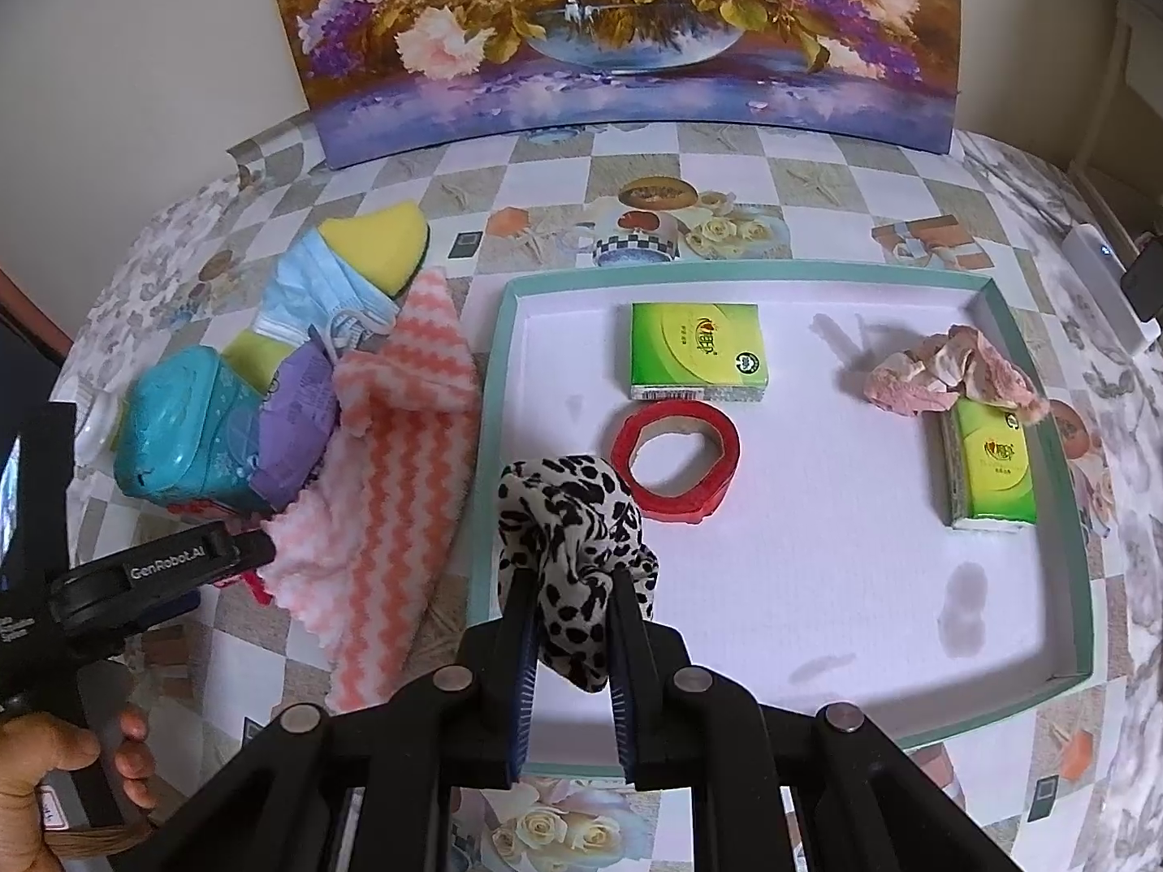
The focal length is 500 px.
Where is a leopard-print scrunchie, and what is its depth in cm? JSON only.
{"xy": [565, 506], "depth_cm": 11.6}
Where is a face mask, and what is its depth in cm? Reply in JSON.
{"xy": [322, 287], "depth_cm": 26.6}
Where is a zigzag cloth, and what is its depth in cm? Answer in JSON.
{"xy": [395, 498], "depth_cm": 23.6}
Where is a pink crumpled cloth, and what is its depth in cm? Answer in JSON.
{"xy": [955, 372], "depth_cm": 17.5}
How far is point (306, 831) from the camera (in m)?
0.045
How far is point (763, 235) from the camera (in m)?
0.272
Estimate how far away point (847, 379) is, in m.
0.225
